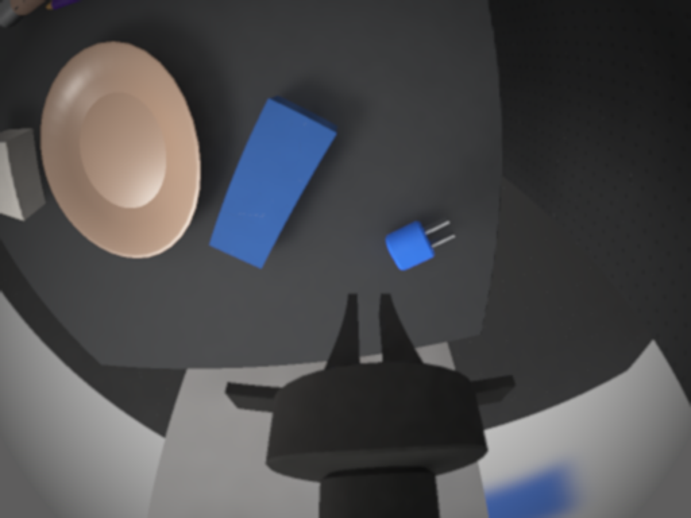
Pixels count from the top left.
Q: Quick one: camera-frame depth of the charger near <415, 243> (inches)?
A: 7.3
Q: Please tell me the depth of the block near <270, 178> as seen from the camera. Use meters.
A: 0.154
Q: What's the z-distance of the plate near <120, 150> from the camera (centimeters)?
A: 15.0
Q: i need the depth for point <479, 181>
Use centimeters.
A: 17.9
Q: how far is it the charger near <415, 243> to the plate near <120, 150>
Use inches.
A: 8.8
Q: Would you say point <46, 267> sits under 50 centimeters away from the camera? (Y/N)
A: Y
